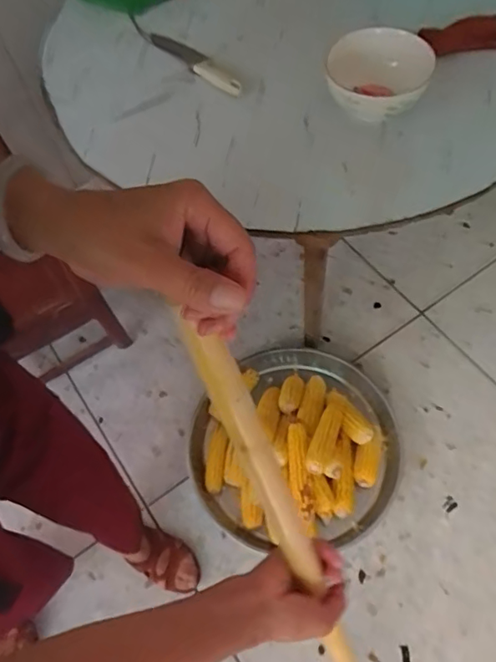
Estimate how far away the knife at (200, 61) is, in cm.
106.9
